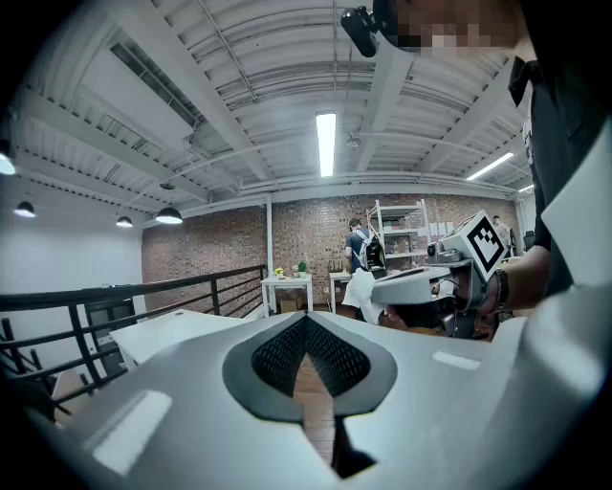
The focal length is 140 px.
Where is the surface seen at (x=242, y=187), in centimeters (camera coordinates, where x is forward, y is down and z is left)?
(282.6, -120.5, 136.3)

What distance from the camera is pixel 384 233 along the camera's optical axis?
2349 mm

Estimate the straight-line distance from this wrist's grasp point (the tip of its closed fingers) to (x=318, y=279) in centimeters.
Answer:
302.4

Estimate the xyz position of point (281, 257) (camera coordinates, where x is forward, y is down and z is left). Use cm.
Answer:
(315.0, 31.7, 54.7)

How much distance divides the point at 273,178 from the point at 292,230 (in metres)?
1.26

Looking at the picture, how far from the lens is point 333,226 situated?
308.9cm

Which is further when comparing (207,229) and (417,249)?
(207,229)

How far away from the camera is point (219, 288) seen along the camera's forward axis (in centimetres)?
325.5

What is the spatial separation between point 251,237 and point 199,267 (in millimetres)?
1801

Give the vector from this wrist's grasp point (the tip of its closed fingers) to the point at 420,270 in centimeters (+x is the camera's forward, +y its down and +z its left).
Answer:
(6.5, -1.5, -15.6)

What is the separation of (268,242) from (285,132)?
212.8 cm

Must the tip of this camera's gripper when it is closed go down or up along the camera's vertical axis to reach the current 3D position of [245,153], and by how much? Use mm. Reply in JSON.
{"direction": "up", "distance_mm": 1428}

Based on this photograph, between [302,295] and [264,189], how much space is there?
2434 mm

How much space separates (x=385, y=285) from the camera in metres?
0.15

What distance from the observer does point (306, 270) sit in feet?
10.09

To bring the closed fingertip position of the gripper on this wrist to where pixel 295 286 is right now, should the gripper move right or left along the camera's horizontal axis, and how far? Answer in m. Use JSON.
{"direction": "left", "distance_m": 0.183}

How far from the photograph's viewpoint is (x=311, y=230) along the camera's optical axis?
313.2cm

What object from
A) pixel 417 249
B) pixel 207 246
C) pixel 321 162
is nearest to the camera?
pixel 321 162

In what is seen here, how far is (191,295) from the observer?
11.034 feet

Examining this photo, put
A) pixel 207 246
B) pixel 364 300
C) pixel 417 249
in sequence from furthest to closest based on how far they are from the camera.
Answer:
pixel 207 246, pixel 417 249, pixel 364 300

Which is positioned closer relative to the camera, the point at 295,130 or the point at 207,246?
the point at 295,130

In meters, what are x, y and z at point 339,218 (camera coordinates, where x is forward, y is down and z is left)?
(3.089, -0.545, -0.732)

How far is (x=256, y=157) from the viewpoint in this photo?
7.432ft

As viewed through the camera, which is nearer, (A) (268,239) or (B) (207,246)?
(A) (268,239)

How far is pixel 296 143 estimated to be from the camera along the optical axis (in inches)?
85.81

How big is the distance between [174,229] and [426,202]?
716.4 centimetres

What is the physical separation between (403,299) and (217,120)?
2.16 m
